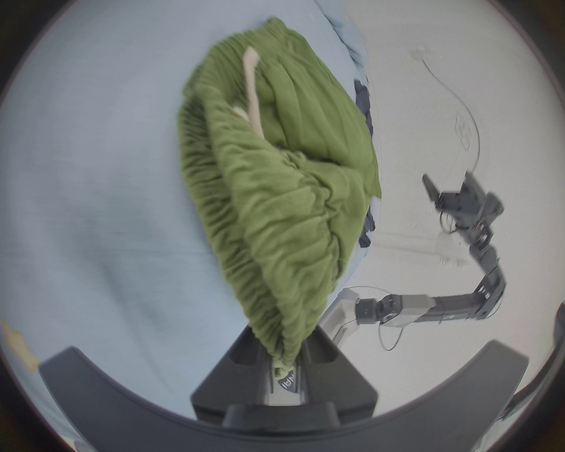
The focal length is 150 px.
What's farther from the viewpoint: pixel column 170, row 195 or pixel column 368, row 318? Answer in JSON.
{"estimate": "pixel column 368, row 318"}
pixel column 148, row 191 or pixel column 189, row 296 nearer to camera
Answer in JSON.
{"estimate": "pixel column 148, row 191"}
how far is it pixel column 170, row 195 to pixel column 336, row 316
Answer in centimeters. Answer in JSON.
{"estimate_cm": 44.7}
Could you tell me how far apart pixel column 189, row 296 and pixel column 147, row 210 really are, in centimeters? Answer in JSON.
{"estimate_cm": 5.8}
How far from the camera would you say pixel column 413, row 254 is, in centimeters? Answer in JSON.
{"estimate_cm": 65.9}
